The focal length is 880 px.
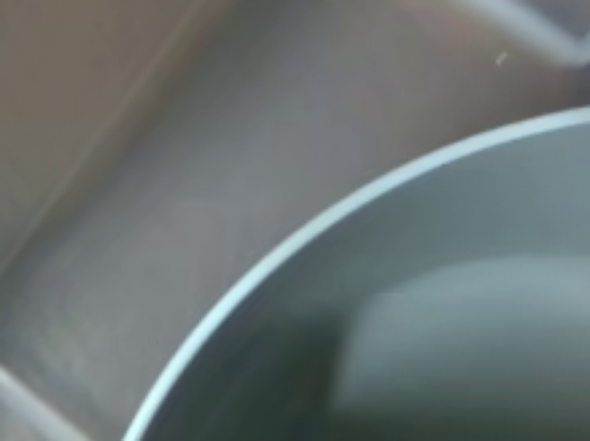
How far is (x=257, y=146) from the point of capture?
161 millimetres

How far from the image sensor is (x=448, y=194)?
0.14 m

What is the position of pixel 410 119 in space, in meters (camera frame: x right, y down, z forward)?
(0.019, -0.017, 0.162)

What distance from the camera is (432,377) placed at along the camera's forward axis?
6.00 inches

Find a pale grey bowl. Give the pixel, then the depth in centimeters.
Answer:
(529,423), 15.5 centimeters

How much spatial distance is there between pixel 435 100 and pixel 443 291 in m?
0.04

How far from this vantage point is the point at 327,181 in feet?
0.53

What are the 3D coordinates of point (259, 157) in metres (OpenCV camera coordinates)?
(-0.007, -0.011, 0.161)

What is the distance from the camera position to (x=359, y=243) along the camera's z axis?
5.46 inches

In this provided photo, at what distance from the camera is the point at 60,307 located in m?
0.16

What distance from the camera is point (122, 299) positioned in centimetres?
15.8

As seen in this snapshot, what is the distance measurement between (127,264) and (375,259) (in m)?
0.05

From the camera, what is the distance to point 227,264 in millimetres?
159

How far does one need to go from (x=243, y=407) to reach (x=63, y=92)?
0.221 ft

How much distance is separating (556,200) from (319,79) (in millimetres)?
45
